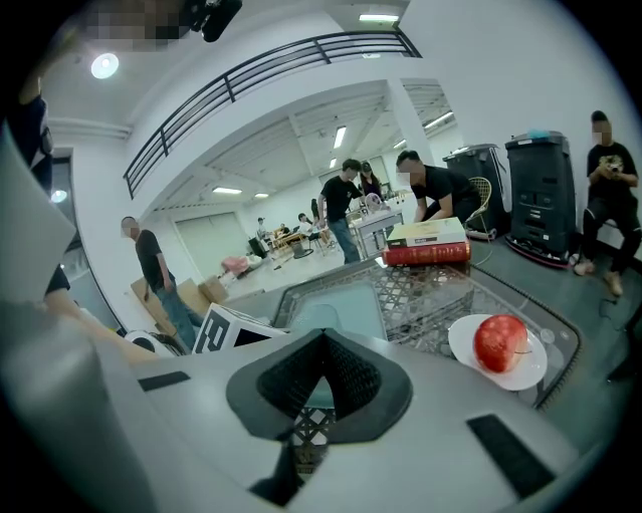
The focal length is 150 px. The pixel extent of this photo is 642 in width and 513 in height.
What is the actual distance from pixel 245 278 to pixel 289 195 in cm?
333.6

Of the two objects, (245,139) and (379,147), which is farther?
(379,147)

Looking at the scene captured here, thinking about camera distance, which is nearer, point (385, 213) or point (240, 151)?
point (385, 213)

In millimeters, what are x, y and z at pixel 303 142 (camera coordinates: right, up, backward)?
(-401, 2657, -3028)

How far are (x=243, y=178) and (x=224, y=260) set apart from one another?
275.5 centimetres

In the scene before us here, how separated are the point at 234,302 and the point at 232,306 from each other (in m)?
0.176

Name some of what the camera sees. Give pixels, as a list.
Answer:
- red fruit [500, 342]

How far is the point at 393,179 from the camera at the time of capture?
5203 mm

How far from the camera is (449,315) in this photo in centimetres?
24.6

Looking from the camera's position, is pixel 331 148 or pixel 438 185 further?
pixel 331 148

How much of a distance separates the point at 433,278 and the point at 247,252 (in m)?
6.666

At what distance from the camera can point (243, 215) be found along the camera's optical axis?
526.2 centimetres

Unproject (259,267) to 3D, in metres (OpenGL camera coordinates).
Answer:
(-2.233, -0.405, -5.322)

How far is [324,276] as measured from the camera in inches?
24.65

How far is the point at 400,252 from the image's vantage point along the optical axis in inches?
17.83

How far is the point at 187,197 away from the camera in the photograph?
9.594ft

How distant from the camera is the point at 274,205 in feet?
17.438

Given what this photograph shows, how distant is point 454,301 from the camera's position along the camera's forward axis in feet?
0.878
